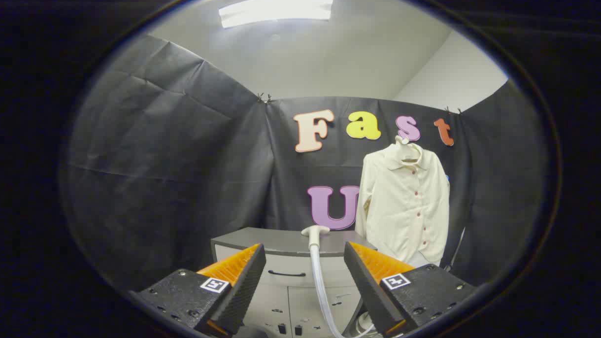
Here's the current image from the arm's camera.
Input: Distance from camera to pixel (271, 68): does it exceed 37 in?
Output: yes
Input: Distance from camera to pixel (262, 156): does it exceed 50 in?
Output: no
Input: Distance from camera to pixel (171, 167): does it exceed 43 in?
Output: no
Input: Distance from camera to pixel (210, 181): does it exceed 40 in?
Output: no
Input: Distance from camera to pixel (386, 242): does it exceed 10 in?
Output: yes
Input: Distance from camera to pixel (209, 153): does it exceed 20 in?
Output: yes
